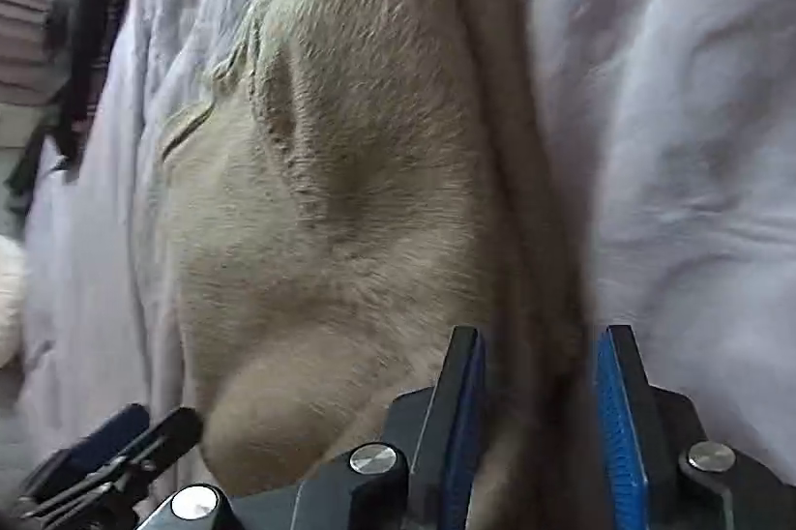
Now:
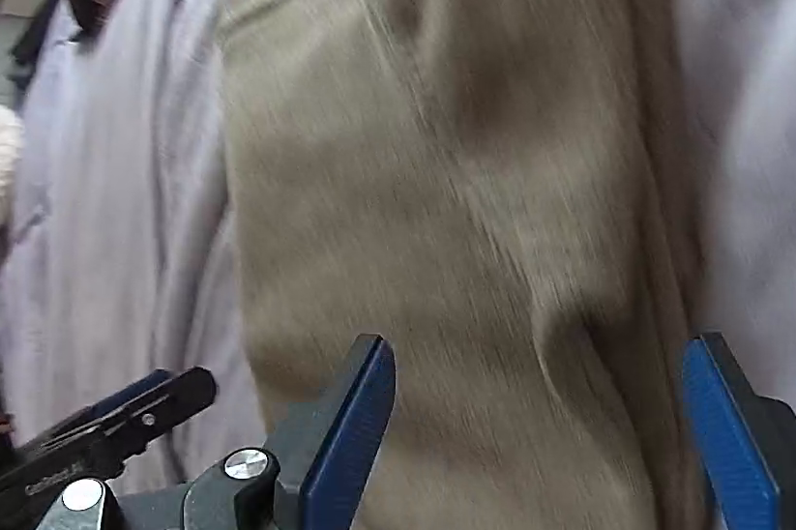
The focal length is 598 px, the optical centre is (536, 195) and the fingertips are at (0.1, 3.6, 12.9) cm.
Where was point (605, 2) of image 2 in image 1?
[450, 77]
